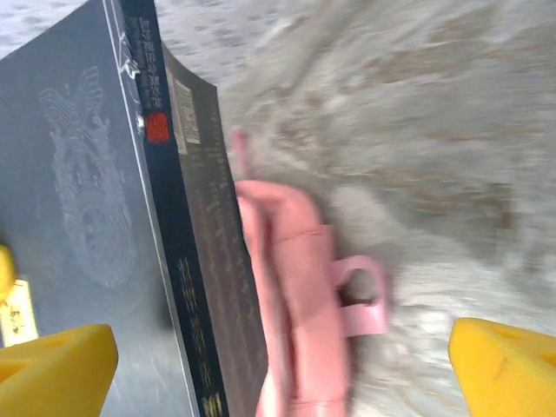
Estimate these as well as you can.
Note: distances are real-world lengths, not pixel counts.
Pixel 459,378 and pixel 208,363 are seven centimetres apart.
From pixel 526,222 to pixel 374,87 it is seventeen centimetres.
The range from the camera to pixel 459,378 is nine centimetres.
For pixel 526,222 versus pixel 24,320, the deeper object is pixel 526,222.
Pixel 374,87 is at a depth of thirty-one centimetres.
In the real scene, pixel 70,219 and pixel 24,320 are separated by six centimetres, point to point.
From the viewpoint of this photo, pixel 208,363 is ten centimetres away.
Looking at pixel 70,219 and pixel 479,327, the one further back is pixel 70,219.
